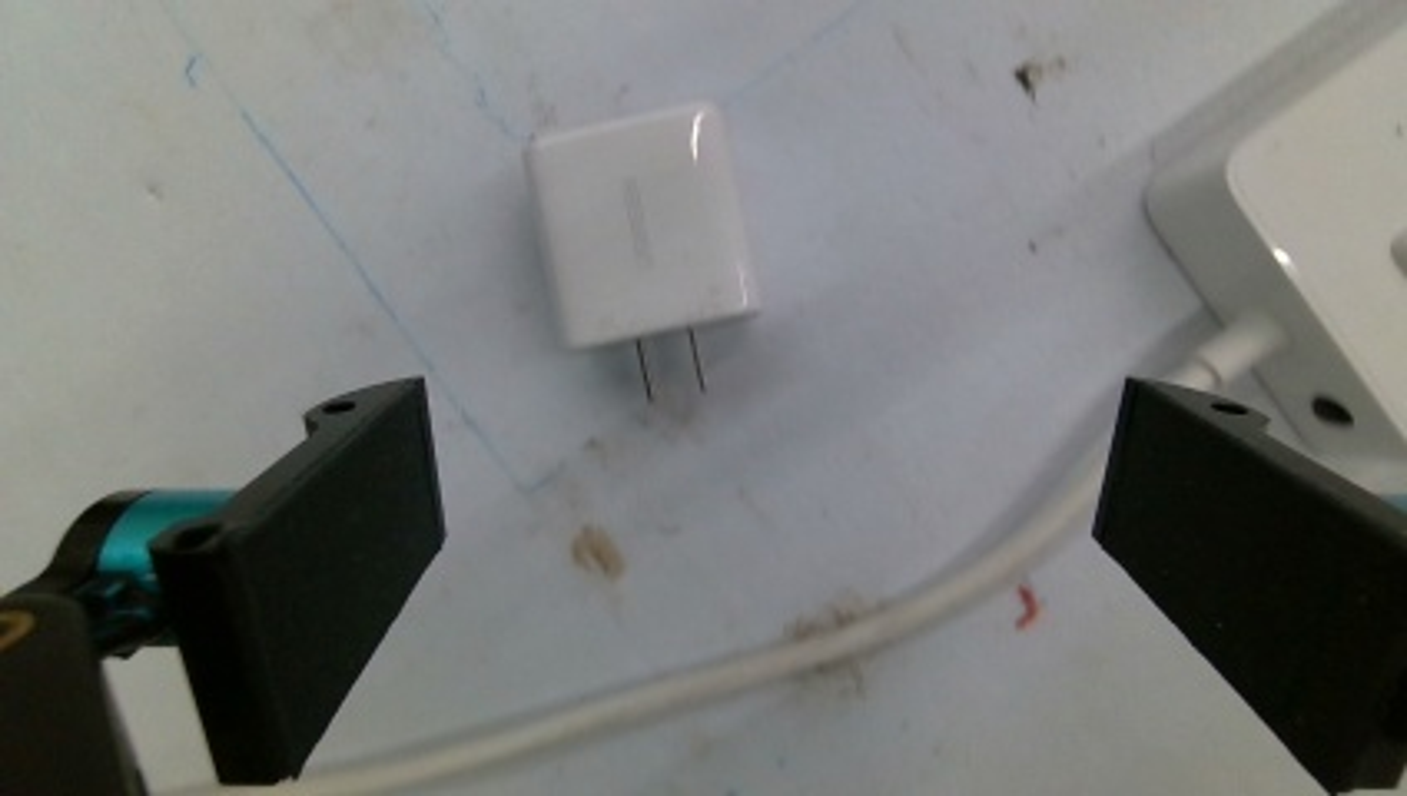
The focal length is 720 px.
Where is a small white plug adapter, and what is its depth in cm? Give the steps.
Position in the image: (645, 227)
Edge pixels: (548, 278), (746, 235)
Size in the image = √((746 − 548)² + (278 − 235)²) = 203 px
Actual size ≈ 4.5 cm
Distance = focal length × actual size ÷ size in the image = 720 × 4.5 ÷ 203 = 16.0 cm
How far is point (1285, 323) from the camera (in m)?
0.16
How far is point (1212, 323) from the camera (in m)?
0.18
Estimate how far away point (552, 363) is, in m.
0.19
